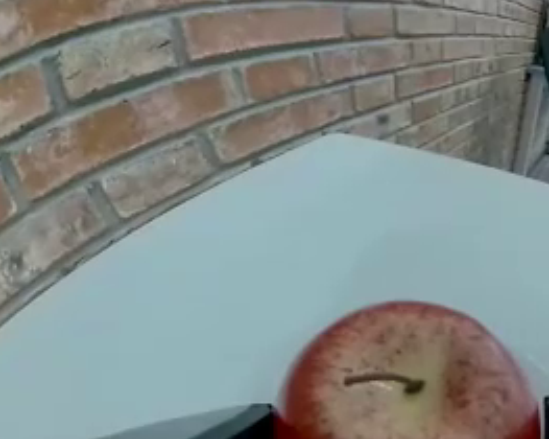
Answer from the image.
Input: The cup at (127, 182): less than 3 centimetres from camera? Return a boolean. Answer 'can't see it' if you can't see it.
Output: can't see it
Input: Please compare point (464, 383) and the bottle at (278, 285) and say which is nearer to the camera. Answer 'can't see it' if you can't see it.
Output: can't see it
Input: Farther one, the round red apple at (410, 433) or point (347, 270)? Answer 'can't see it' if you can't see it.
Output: point (347, 270)
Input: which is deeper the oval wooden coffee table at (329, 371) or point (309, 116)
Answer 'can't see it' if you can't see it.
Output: can't see it
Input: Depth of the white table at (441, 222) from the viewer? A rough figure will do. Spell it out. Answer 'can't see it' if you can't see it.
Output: twenty-three centimetres
